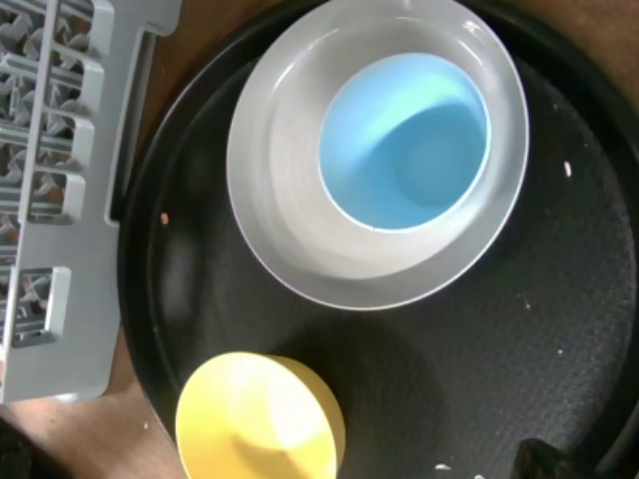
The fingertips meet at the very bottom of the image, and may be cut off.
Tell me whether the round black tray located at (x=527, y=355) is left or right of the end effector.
Right.

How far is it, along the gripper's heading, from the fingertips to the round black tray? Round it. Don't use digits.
Seventeen centimetres.

